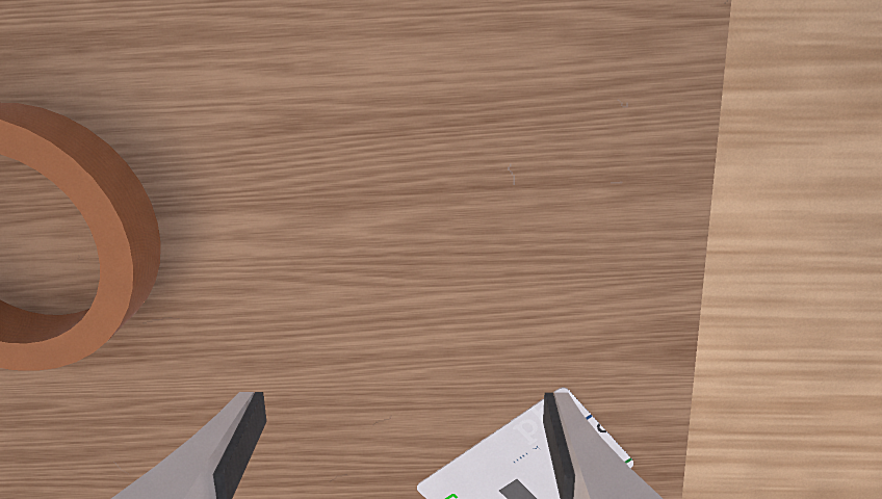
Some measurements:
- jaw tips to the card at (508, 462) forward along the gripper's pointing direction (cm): 11.2
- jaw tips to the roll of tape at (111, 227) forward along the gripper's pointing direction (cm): 8.7
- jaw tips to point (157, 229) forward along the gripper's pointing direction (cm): 11.0
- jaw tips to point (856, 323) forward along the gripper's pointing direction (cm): 11.0
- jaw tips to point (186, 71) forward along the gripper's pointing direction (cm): 11.0
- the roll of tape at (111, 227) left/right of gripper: left
